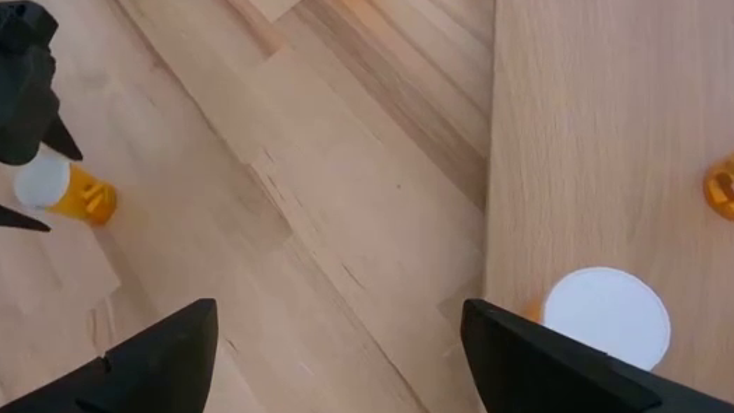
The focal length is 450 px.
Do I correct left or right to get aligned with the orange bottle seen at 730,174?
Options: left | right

right

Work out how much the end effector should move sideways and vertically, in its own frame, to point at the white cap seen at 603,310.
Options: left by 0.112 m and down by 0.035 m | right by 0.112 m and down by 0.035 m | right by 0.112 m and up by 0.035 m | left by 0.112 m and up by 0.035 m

right by 0.112 m and down by 0.035 m

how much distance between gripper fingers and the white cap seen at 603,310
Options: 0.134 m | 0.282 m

0.134 m

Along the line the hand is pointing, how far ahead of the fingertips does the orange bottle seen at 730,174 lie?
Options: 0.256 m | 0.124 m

0.124 m

